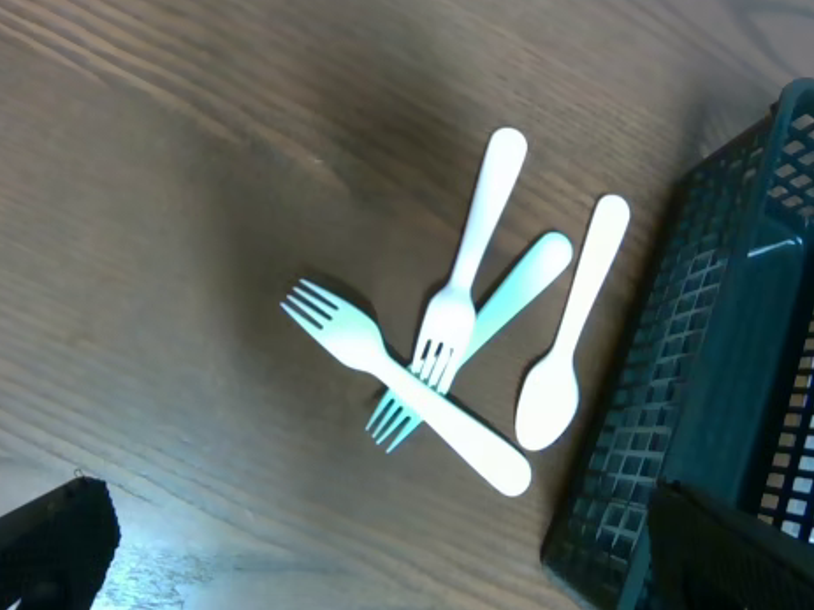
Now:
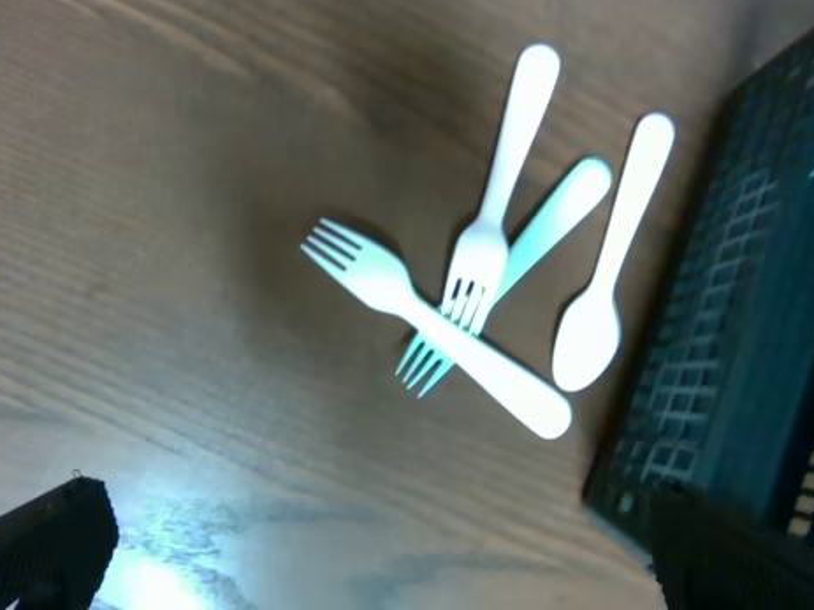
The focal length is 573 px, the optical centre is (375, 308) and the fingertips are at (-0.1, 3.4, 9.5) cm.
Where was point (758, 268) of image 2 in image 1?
[701, 342]
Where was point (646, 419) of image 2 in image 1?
[601, 480]
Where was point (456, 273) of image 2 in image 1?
[426, 334]
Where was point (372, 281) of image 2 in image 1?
[347, 340]
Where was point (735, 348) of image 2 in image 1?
[680, 417]
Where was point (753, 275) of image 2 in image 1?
[696, 349]
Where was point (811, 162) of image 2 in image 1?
[749, 245]
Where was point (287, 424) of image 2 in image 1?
[258, 475]
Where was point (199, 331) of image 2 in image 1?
[177, 381]
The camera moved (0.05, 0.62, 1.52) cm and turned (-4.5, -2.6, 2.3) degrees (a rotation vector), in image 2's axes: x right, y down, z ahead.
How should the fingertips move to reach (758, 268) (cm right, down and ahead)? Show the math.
Same point in image 1: (701, 342)
Lens distortion: small
Corrected for the turn = (701, 342) rotated by (4.5, 2.6, -2.3) degrees = (736, 283)
Shift in x = 736 - 758 = -22 px
Pixels from centre = 736 - 375 = 361 px
Depth = (focal length * move right - pixels from centre * move ahead) / shift = (573 * 0.05 - 361 * 1.52) / (-22) = (28.65 - 548.72) / (-22) = -520.07 / (-22) = 23.6 cm
Right of the camera: about 16.0 cm
Down from the camera: about -1.7 cm
From the fingertips = (right, down, depth) - fingertips = (16.0, -1.7, 23.6) - (-0.1, 3.4, 9.5) = (16.1, -5.1, 14.1) cm
If I closed now, would that point be between the fingertips? no
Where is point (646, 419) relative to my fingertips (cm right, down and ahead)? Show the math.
Same point in image 1: (601, 480)
Lens distortion: small
Corrected for the turn = (601, 480) rotated by (4.5, 2.6, -2.3) degrees = (633, 425)
Shift in x = 633 - 646 = -13 px
Pixels from centre = 633 - 375 = 258 px
Depth = (focal length * move right - pixels from centre * move ahead) / shift = (573 * 0.05 - 258 * 1.52) / (-13) = (28.65 - 392.16) / (-13) = -363.51 / (-13) = 28.0 cm
Right of the camera = (x - centre x) * depth / focal length = (646 - 375) * 28.0 / 573 = 13.2 cm
Down from the camera = (y - centre y) * depth / focal length = (419 - 308) * 28.0 / 573 = 5.4 cm
From the fingertips = (right, down, depth) - fingertips = (13.2, 5.4, 28.0) - (-0.1, 3.4, 9.5) = (13.3, 2.0, 18.5) cm
If I closed now, would that point be between the fingertips? no
